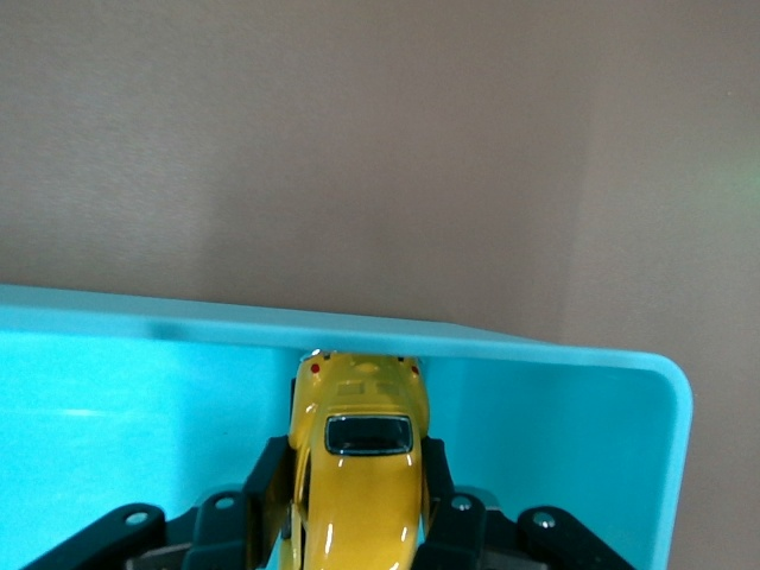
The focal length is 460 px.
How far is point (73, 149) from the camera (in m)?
0.15
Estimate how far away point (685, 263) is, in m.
0.23
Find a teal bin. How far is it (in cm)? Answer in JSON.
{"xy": [146, 400], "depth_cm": 16.5}
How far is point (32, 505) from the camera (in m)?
0.16
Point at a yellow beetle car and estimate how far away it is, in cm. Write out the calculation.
Location: (360, 418)
Endpoints: (295, 460), (422, 469)
Span in the image = √((422 - 295)² + (469 - 460)²) = 127 px
Actual span ≈ 3.7 cm
Distance = focal length × actual span / span in the image = 460 × 3.7 / 127 = 13.4 cm
